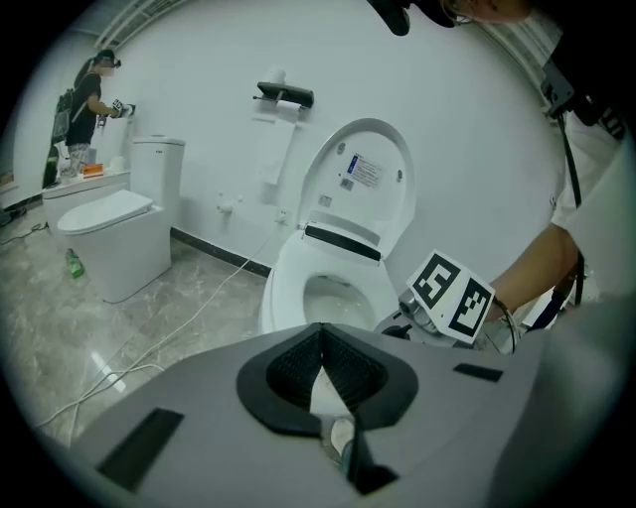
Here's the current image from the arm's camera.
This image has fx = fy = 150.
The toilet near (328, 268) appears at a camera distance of forty-seven centimetres.
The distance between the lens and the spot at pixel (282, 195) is seventy-six centimetres.
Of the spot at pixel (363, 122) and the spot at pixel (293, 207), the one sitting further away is the spot at pixel (293, 207).
